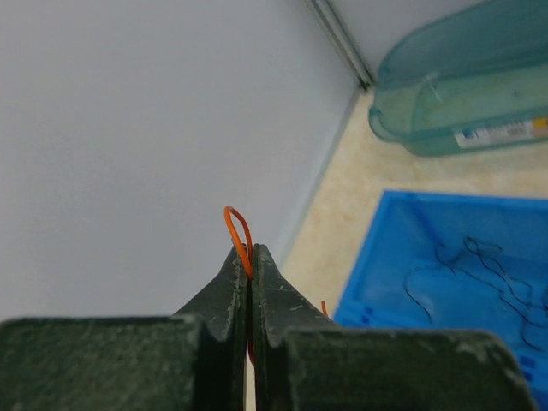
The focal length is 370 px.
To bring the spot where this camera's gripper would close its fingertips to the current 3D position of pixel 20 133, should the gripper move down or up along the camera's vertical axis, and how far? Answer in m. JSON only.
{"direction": "up", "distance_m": 0.097}

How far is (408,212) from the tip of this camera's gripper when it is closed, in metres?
0.351

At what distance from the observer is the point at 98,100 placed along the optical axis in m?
0.434

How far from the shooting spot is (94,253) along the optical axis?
44.6 cm

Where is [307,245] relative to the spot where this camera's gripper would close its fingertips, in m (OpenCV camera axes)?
(0.065, 0.048, 0.484)

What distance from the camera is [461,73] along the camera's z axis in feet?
2.073

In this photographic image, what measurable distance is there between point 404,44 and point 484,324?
1.547 ft

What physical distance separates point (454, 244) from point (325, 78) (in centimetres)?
41.2

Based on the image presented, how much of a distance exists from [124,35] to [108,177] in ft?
0.589

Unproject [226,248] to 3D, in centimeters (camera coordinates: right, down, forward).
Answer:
(-7.8, 7.0, 59.3)

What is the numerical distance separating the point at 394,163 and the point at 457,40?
0.226m

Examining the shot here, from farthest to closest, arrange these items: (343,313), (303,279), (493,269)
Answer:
(493,269), (303,279), (343,313)

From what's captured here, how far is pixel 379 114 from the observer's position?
58.5cm

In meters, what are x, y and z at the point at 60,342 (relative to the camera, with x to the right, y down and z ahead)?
(-0.019, 0.013, 0.032)

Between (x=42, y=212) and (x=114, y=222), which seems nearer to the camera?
(x=42, y=212)

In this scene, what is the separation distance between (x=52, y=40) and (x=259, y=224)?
1.296ft

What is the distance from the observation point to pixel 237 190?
59.7cm

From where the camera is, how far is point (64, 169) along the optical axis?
41.4 cm

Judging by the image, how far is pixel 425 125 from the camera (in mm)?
622

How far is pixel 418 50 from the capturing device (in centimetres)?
65.3

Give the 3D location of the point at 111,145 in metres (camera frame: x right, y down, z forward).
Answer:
(-0.204, -0.076, 0.450)

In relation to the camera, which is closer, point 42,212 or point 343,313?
point 343,313

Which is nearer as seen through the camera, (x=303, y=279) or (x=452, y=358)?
(x=452, y=358)

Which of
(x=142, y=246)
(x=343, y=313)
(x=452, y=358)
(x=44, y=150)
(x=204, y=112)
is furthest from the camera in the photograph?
(x=204, y=112)

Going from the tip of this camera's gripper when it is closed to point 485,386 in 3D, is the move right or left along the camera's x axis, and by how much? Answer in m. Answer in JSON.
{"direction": "right", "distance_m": 0.027}

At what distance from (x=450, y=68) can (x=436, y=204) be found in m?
0.344

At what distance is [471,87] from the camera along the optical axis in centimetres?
61.0
